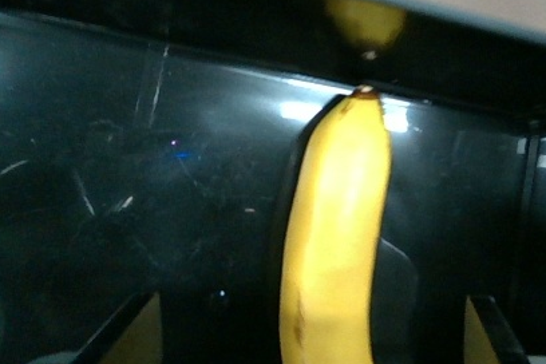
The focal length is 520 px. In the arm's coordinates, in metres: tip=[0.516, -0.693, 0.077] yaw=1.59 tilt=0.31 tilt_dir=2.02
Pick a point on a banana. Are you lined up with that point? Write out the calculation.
Banana: pixel (335, 272)
Spot straight below the gripper: (289, 291)
Error right in the image ~ 0.017 m
Error up in the image ~ 0.007 m
Image right, in the arm's axes = (cos(yaw), sin(yaw)) = (cos(1.59), sin(1.59)) = (-0.019, 1.000)
Image up, in the arm's axes = (-sin(yaw), cos(yaw)) = (-1.000, -0.019)
Move = error right * image right + error up * image up = 0.017 * (-0.019, 1.000) + 0.007 * (-1.000, -0.019) = (-0.007, 0.017) m
Goal = tip + move = (0.516, -0.693) + (-0.007, 0.017) = (0.509, -0.676) m
Length of the move = sqrt((-0.007)**2 + 0.017**2) = 0.018 m
Lined up (within 0.02 m)? 0.018 < 0.02, so yes
